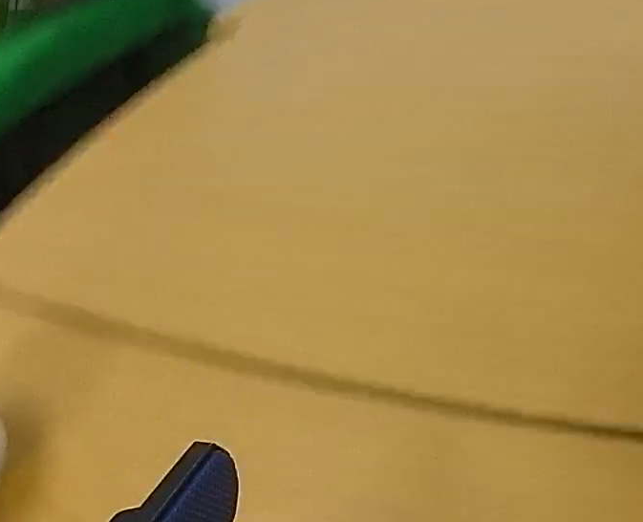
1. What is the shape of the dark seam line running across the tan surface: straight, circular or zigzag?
Straight
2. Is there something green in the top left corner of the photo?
Yes, a green object is in the top left corner.
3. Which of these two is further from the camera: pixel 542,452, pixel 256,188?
Pixel 256,188.
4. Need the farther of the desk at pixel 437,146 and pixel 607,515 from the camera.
The desk at pixel 437,146.
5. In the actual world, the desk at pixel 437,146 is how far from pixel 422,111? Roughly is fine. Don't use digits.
Four centimetres.
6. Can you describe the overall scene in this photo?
A slightly blurry view shows a mostly bare, tan surface with a dark line running across it. A green object with a dark area beneath it sits beyond the edge at the top left. A dark, bluish-black tip, probably part of the gripper, pokes in at the bottom.
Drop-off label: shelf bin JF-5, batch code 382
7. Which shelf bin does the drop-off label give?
The label gives shelf bin JF-5.
